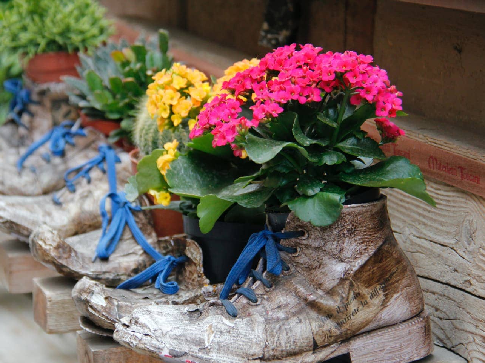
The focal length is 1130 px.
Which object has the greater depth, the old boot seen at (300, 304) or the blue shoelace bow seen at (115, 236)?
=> blue shoelace bow
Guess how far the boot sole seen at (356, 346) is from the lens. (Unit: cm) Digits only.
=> 103.3
